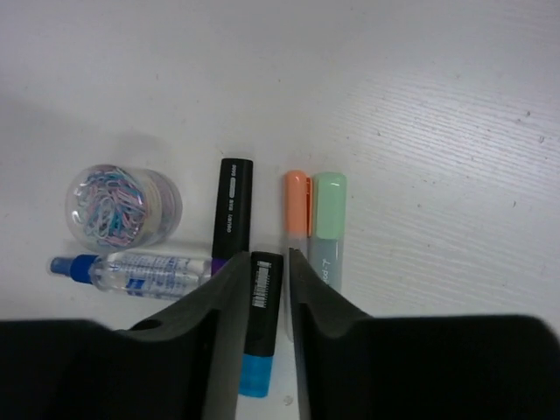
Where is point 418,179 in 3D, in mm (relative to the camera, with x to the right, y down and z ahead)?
(94, -22, 236)

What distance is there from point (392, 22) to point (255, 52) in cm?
9.8

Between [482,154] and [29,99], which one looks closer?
[482,154]

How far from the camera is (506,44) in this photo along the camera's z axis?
22.3 centimetres

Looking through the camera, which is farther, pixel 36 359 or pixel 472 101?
pixel 472 101

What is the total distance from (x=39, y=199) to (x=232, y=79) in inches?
7.60

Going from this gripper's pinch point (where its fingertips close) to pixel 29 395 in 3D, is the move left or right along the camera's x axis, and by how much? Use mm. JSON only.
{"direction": "left", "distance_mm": 17}

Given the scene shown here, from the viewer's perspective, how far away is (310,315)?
7.9 cm

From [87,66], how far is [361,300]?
0.282 metres

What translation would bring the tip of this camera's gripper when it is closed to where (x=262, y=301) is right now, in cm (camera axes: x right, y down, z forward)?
(-0.8, 4.4, 9.6)

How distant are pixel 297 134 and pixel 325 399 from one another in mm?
209

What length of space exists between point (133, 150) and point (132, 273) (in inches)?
3.80

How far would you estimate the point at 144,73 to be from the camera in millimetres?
269

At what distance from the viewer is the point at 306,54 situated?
246 mm

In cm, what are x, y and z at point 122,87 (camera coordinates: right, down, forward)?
(-12.7, -9.9, 27.3)

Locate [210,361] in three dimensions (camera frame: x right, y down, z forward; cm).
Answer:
(-1.6, 3.4, 7.8)

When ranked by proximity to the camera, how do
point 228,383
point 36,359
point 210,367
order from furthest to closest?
point 228,383 > point 210,367 > point 36,359

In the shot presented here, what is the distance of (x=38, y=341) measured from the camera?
0.107 ft

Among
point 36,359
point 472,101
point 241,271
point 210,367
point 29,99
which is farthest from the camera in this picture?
point 29,99

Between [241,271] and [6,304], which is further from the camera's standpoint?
[6,304]

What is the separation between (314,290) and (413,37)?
0.696 ft

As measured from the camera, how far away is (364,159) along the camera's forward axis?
0.242 meters

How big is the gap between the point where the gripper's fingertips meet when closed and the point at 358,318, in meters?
0.076

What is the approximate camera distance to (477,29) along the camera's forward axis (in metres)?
0.226

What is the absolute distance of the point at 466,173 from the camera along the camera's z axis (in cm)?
23.1

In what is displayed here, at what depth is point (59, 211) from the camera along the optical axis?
28.7 cm

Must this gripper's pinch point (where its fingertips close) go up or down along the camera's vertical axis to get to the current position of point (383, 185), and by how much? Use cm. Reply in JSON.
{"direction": "up", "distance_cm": 3.8}
